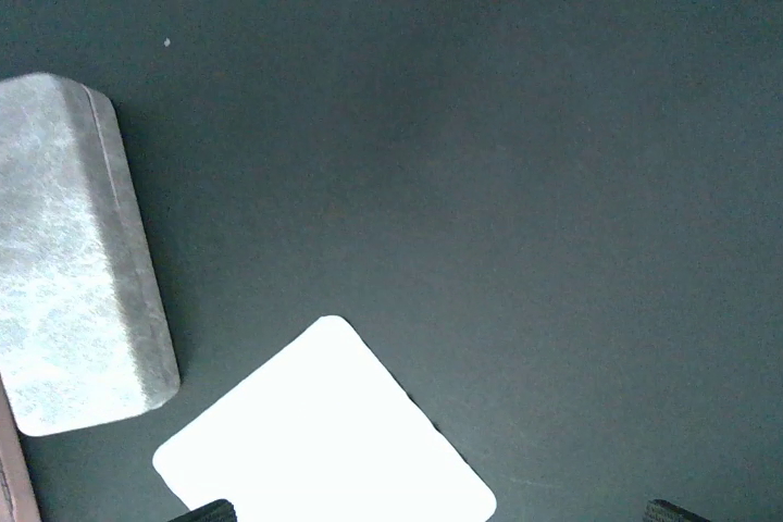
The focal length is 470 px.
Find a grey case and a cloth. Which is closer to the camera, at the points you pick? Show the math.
Grey case: at (62, 250), depth ~ 20.9 cm
Cloth: at (324, 436), depth ~ 24.8 cm
Compare the depths: 20.9 < 24.8
Answer: grey case
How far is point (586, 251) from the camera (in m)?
0.24
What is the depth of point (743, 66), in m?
0.23
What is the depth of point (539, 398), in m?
0.24
